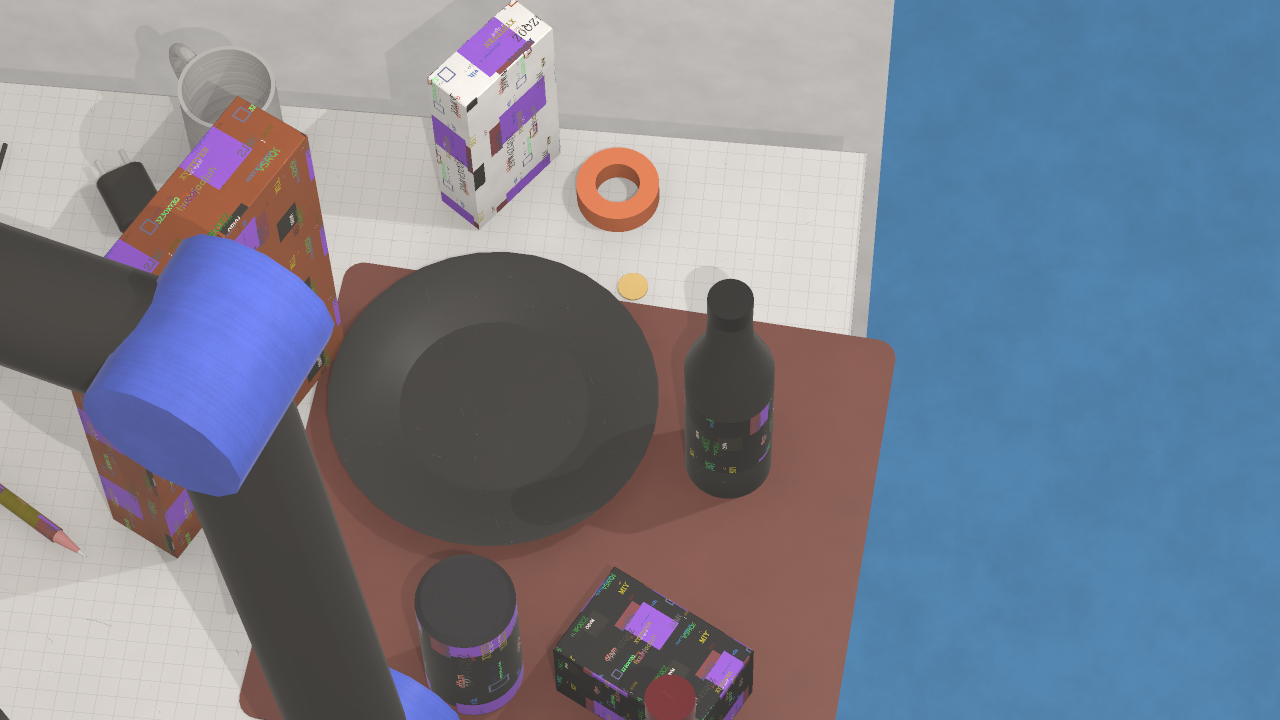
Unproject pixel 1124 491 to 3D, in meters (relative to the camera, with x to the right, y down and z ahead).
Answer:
(0.444, 0.120, 3.387)

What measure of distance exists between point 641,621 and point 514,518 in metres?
0.15

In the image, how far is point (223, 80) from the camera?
2665 mm

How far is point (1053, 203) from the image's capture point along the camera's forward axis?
3531 mm

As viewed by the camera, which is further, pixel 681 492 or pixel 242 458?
pixel 681 492

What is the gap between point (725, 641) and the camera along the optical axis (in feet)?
7.96

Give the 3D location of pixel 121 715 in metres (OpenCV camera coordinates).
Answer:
(-0.349, 0.239, 2.486)

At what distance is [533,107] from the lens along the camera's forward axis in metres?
2.60

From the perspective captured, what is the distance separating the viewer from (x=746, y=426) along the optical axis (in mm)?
2462

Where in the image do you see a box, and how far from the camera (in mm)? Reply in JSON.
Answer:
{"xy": [495, 113], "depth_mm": 2554}

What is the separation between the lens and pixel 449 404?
258.7 centimetres

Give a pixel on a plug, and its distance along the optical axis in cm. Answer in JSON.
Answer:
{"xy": [125, 190], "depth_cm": 265.5}

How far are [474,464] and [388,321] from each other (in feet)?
0.41

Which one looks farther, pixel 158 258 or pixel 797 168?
pixel 797 168

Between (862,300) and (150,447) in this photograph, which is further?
(862,300)

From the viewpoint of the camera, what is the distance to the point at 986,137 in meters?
3.57

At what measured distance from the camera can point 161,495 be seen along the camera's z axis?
2454mm

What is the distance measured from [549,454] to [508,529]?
6.9cm

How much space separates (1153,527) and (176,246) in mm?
1310
